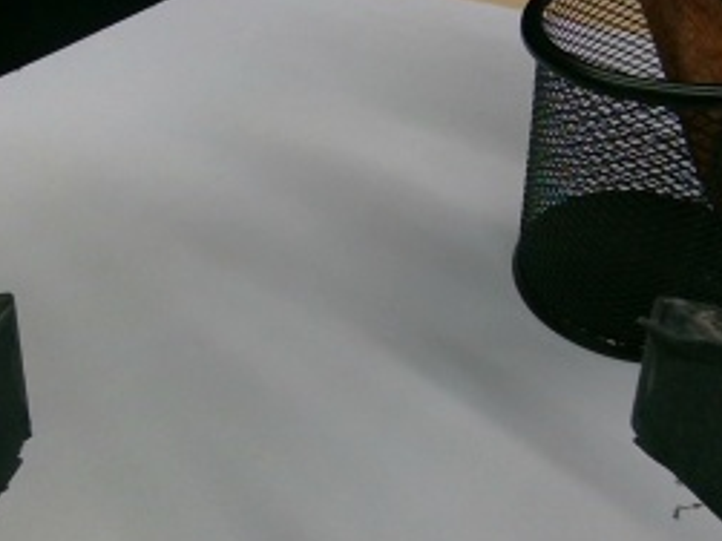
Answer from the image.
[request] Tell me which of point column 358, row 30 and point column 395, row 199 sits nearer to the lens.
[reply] Point column 395, row 199.
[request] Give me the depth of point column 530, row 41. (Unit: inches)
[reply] 7.0 in.
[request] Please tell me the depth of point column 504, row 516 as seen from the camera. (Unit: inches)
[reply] 7.1 in.
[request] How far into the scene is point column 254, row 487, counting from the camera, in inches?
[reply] 7.5 in.
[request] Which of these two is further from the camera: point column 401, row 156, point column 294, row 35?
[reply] Point column 294, row 35.
